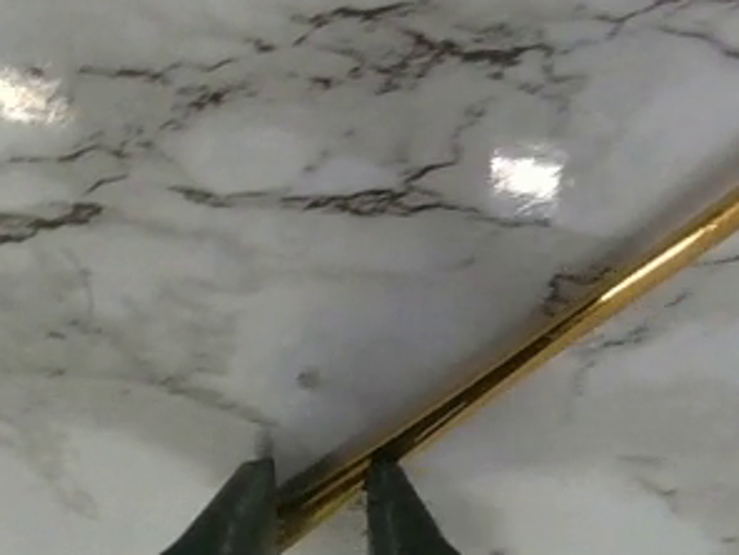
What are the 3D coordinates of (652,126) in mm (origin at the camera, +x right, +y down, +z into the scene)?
(34, -18, 121)

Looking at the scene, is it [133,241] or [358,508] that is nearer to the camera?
[133,241]

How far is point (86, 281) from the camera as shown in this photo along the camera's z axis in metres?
0.132

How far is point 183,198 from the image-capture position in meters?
0.125

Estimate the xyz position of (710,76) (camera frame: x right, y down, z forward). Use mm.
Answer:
(40, -24, 118)

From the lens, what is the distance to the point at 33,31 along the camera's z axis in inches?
4.48

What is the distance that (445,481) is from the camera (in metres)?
0.153

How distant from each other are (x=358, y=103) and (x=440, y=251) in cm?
2.3

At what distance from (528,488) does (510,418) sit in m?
0.015

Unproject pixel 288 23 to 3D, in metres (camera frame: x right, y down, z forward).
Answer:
(-0.009, -0.029, 0.114)

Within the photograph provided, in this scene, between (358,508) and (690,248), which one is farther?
(358,508)

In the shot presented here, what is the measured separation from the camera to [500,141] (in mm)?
122

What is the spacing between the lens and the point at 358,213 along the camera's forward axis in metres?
0.127

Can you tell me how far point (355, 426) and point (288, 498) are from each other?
0.062 ft

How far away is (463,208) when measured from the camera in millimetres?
127

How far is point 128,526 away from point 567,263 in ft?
0.270

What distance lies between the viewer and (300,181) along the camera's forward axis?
12.4cm

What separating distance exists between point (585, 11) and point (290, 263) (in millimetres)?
48

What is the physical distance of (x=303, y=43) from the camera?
115mm

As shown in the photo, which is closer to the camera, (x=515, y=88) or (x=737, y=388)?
(x=515, y=88)

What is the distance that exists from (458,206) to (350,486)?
0.051m
